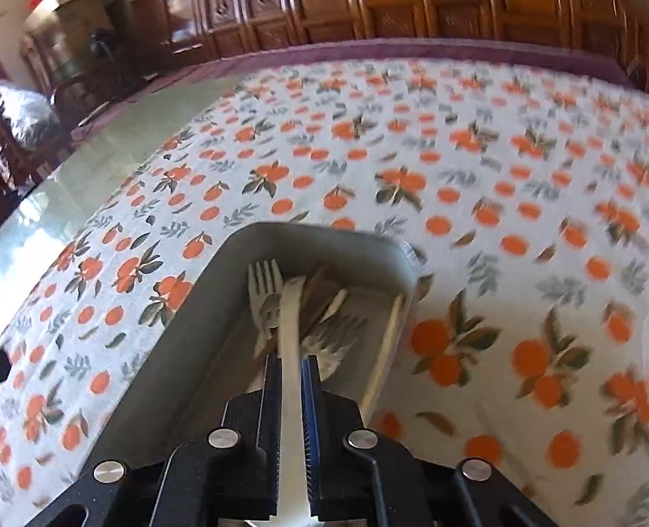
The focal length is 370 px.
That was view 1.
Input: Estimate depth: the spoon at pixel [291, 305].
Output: ~220 mm.
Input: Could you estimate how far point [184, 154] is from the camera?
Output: ~468 mm.
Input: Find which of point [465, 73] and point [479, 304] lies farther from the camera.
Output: Point [465, 73].
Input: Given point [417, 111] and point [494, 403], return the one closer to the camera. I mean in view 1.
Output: Point [494, 403].
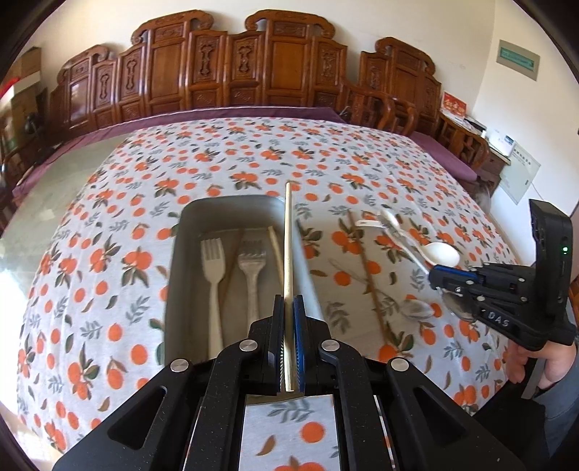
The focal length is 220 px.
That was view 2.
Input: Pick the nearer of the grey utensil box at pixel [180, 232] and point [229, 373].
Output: Point [229, 373].
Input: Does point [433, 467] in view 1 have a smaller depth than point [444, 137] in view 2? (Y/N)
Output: Y.
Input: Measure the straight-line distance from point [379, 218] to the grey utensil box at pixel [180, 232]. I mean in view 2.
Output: ~281 mm.
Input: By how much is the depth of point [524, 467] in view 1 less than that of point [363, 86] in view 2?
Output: 918 mm.
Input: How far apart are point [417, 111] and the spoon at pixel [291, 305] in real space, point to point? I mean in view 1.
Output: ~317 mm.
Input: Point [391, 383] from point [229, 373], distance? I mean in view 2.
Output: ~54 mm.
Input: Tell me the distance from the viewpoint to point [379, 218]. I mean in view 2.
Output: ~329 mm.
